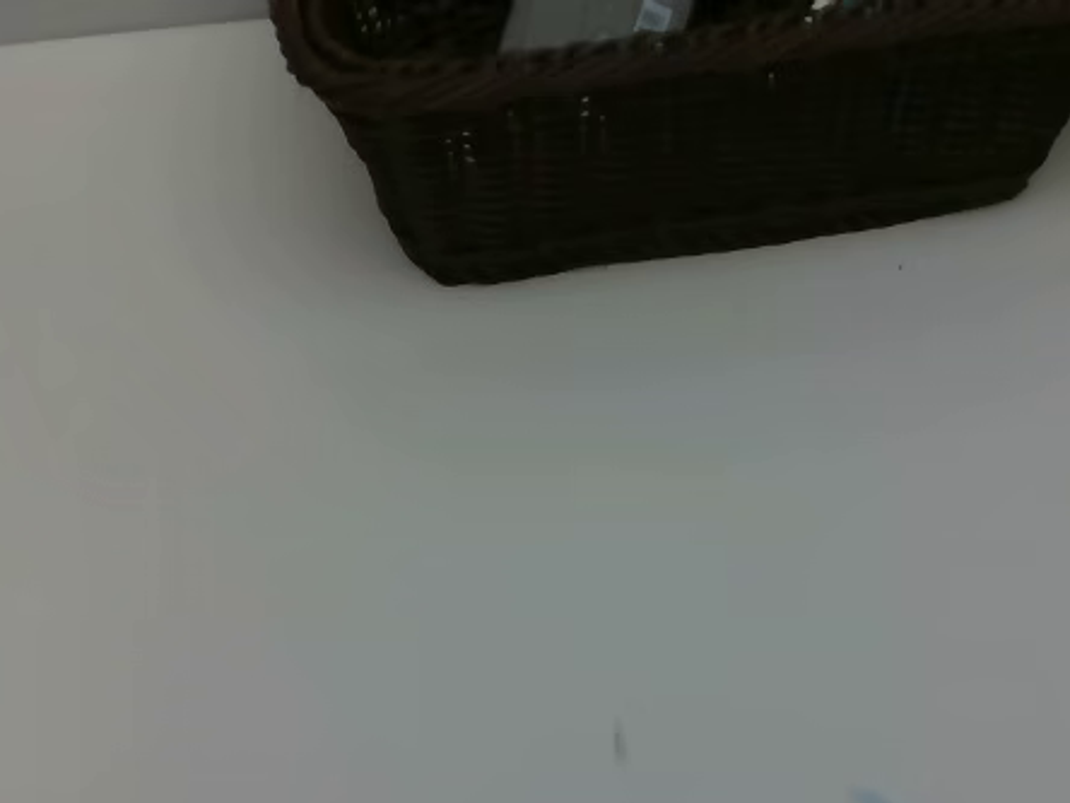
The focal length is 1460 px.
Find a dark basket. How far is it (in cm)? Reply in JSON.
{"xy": [719, 143], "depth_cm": 51.4}
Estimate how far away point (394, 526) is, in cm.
49.4
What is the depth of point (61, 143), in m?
0.627
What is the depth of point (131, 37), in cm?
67.8
